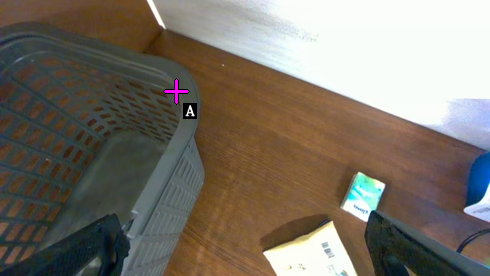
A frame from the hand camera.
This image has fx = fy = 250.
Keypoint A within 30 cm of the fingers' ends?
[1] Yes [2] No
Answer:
1
